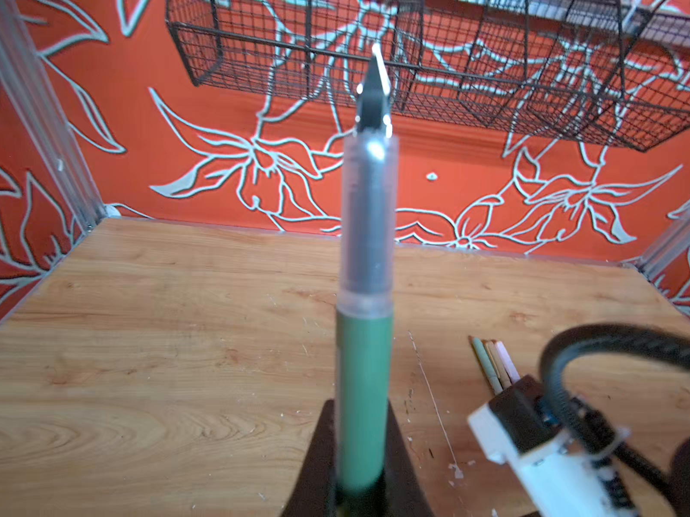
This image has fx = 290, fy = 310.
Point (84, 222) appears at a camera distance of 541 mm.
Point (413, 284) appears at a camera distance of 520 mm.
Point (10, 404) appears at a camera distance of 320 mm.
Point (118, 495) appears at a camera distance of 281 mm.
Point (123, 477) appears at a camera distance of 290 mm.
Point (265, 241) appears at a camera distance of 549 mm.
